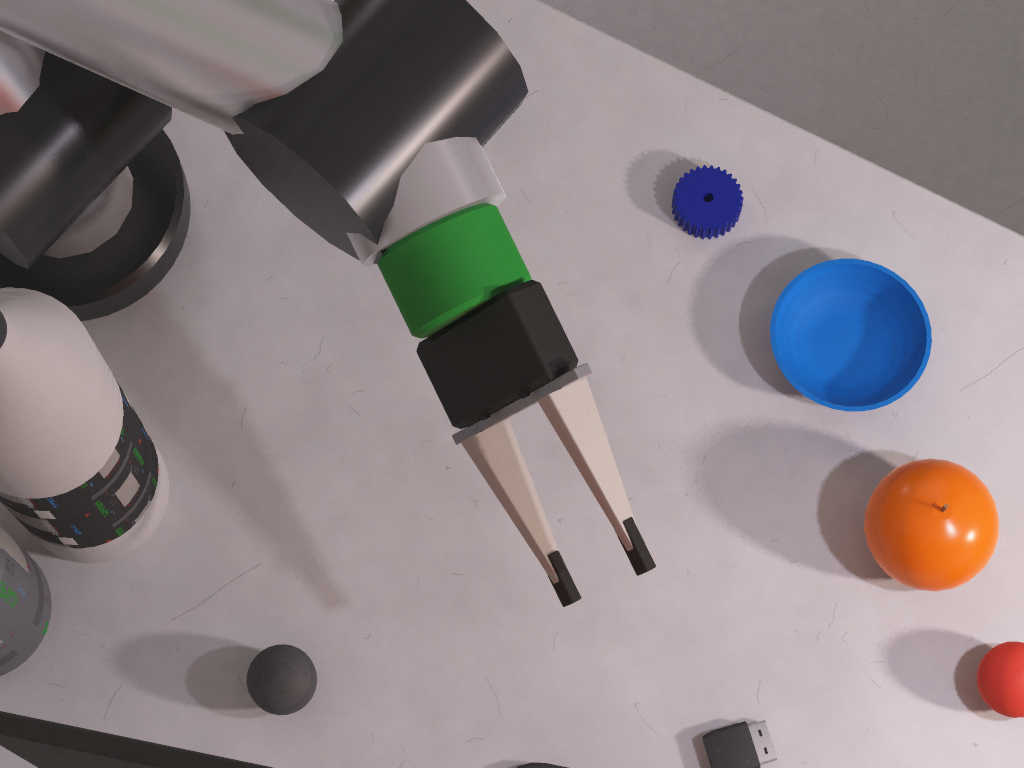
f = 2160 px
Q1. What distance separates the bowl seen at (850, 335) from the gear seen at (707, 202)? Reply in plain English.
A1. The distance of the bowl seen at (850, 335) from the gear seen at (707, 202) is about 0.12 m.

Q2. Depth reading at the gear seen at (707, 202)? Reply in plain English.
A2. Along the camera's viewing axis, the gear seen at (707, 202) is 1.31 m out.

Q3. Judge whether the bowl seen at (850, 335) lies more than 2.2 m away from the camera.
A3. No

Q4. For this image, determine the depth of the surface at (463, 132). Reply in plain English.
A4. From the viewpoint of this photo, the surface at (463, 132) is 1.10 m away.

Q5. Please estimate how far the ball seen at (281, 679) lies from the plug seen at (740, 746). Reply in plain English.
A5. The 3D distance between the ball seen at (281, 679) and the plug seen at (740, 746) comes to 0.26 m.

